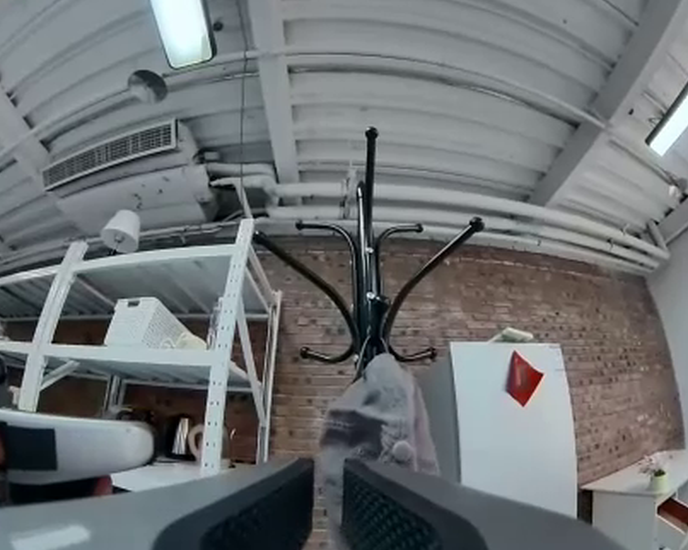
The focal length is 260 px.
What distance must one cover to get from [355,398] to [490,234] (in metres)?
1.88

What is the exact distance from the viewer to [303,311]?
1.53m

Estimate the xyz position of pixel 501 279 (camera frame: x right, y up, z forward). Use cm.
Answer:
(113.6, 0.8, 174.4)

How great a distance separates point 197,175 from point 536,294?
2419mm

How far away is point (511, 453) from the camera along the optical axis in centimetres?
62.9

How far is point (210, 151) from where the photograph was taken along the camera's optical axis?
1.63 m

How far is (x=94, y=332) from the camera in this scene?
4.373 feet

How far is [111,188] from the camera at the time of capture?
136.6 centimetres

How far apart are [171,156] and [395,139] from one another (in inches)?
53.78

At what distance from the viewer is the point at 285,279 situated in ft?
5.46

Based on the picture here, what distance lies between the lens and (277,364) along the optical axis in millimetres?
1344

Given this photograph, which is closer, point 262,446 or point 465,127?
point 262,446

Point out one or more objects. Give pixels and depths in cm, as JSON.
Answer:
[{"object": "white cabinet", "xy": [514, 414], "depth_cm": 70.2}]

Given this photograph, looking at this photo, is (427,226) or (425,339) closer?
(425,339)

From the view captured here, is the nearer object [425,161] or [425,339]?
[425,339]

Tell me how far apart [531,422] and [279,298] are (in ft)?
4.43

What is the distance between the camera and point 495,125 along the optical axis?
1.49 meters

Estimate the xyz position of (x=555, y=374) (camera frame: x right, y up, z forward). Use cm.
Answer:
(81.8, -33.5, 78.1)
